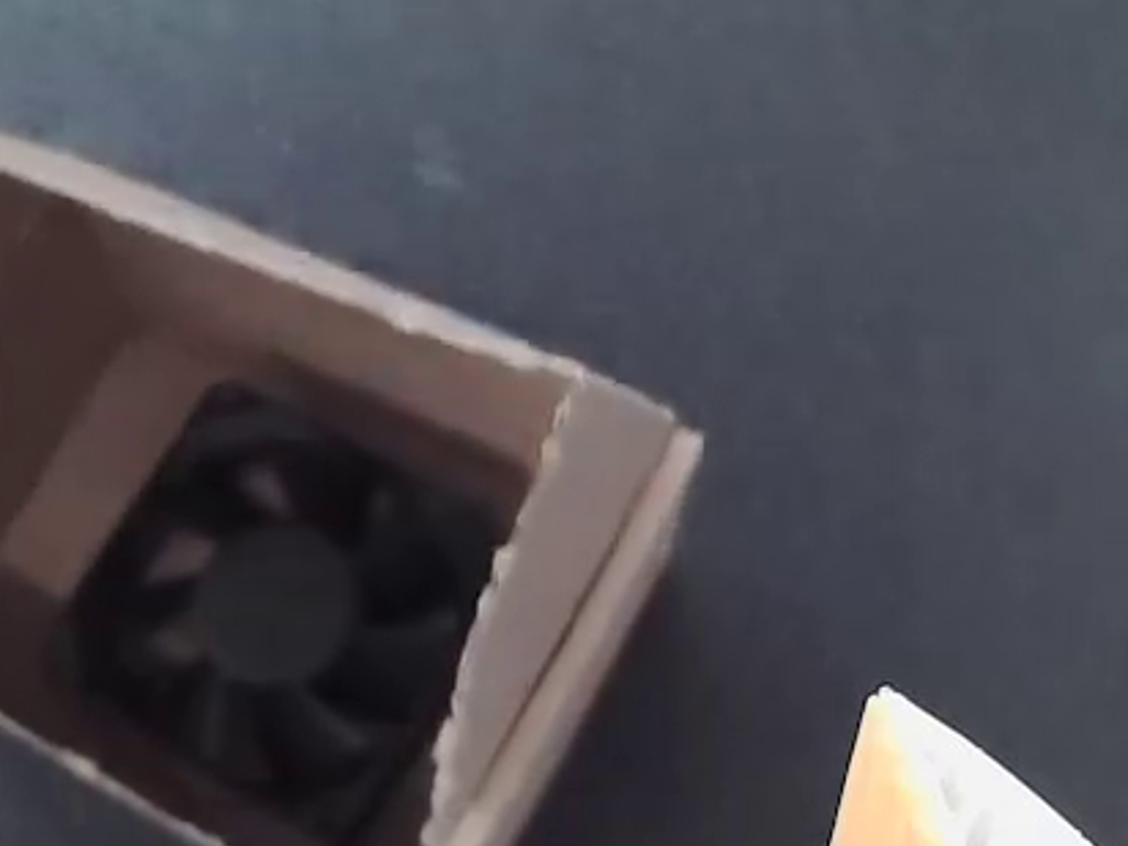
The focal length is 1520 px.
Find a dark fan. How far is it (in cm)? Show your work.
Pixel: (277, 606)
Endpoints: (199, 763), (372, 455)
Size in pixels = √((372 − 199)² + (763 − 455)²) = 353 px
Real size ≈ 9.0 cm
Depth = focal length × real size / size in pixels = 1520 × 9.0 / 353 = 38.8 cm
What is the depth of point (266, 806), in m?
0.36
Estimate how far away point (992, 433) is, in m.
0.41
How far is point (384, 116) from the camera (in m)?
0.46
